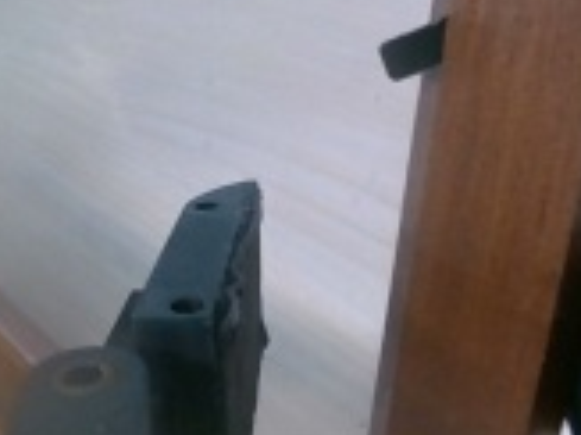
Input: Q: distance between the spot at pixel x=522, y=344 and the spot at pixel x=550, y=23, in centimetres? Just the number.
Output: 3.2
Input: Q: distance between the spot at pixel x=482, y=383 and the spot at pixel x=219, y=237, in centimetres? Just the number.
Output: 3.3
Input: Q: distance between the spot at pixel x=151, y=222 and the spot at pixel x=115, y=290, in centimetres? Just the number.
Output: 2.4
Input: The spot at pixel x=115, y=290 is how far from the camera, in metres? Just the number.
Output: 0.167
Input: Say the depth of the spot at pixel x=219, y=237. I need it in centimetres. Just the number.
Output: 9.0
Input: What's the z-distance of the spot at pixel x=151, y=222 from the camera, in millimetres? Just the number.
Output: 151
